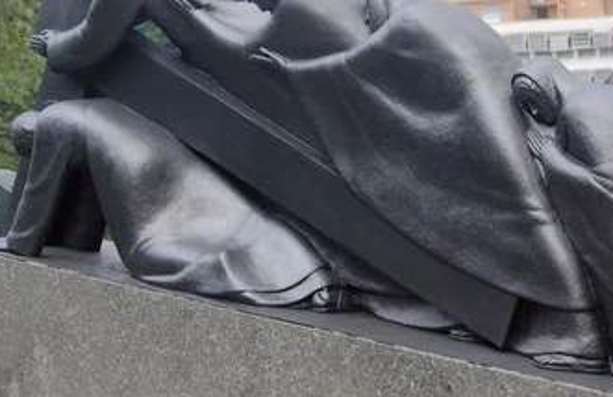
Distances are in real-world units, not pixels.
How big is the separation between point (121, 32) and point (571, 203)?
2.58 metres

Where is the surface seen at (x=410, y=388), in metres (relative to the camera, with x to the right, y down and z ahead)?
(0.40, 0.73, 6.59)

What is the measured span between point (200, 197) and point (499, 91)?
66.1 inches

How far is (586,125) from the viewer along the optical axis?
645 centimetres

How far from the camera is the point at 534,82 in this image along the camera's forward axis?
6.60 m

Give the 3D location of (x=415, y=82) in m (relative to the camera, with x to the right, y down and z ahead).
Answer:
(0.44, -0.47, 6.89)

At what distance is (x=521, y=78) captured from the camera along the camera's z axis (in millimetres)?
6650

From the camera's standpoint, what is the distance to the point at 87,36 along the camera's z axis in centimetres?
812

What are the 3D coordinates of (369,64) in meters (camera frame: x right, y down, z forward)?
(0.26, -0.55, 7.02)

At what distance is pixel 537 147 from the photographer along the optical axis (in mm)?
6607

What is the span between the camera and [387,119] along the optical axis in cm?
699

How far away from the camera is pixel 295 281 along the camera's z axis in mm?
7240

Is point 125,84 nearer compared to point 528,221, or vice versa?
point 528,221

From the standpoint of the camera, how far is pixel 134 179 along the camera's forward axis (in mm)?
7761

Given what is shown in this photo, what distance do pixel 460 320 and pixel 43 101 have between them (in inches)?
111

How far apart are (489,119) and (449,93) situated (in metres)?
0.22

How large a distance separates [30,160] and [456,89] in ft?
7.92

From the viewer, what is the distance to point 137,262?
24.9 feet

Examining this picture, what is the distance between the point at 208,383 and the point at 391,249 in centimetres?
96

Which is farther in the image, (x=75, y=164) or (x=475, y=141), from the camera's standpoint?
(x=75, y=164)

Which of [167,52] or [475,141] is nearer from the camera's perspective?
[475,141]
